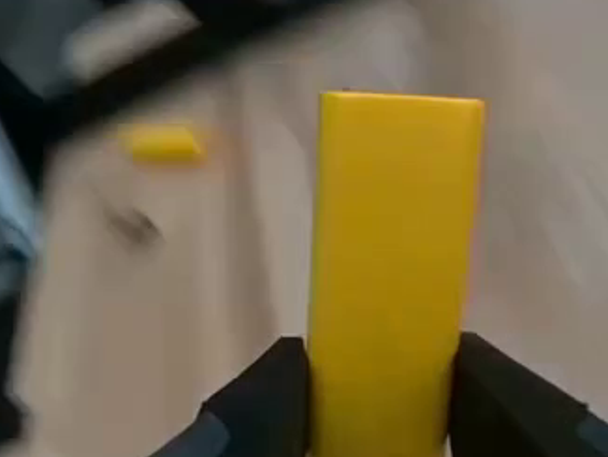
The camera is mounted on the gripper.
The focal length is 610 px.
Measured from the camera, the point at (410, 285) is 9.1 cm away.
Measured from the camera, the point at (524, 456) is 6.5 cm away.
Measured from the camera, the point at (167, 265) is 37.7 cm away.
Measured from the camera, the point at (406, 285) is 9.1 cm away.
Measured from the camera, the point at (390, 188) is 8.9 cm away.
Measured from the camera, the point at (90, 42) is 60.9 cm away.
